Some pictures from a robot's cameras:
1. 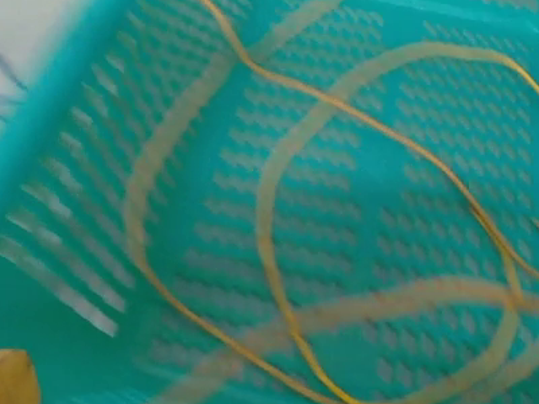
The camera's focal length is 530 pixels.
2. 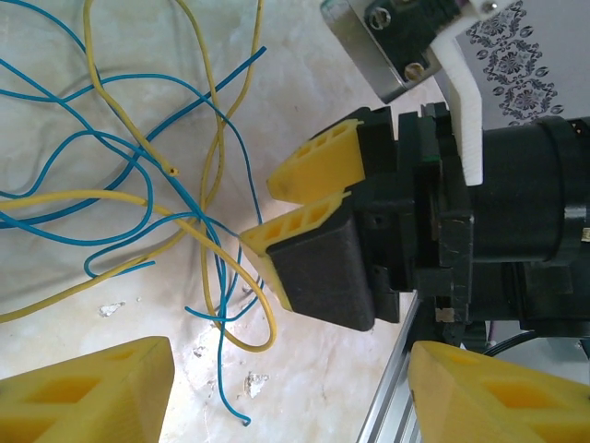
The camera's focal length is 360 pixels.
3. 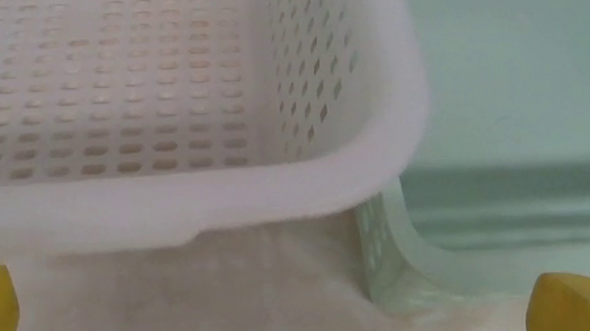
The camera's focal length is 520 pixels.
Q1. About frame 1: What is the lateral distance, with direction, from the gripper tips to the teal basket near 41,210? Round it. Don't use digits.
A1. left: nine centimetres

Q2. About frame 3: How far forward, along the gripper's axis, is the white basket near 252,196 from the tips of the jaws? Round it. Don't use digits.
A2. three centimetres

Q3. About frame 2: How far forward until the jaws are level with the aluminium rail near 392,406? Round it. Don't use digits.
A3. thirteen centimetres

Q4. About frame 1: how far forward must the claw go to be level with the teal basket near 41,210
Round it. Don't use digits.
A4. nine centimetres

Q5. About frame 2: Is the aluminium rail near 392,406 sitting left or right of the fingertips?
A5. right

